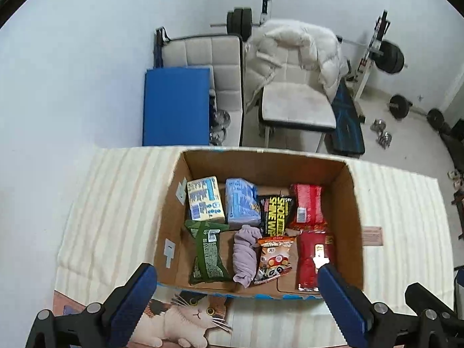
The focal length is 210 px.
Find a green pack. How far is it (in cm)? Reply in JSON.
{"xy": [208, 252], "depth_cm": 33.5}
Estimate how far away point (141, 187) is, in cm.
46.6
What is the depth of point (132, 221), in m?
0.430
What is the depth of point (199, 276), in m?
0.345
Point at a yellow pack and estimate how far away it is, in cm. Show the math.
Location: (205, 199)
Endpoints: (188, 205), (220, 198)
Span in the image = √((220 − 188)² + (205 − 198)²) = 33 px
Actual span ≈ 6.2 cm
Depth = focal length × actual span / span in the image = 210 × 6.2 / 33 = 39.5 cm
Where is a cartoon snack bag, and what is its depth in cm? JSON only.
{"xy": [273, 254], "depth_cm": 33.7}
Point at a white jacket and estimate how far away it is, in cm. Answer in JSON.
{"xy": [298, 48], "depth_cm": 86.9}
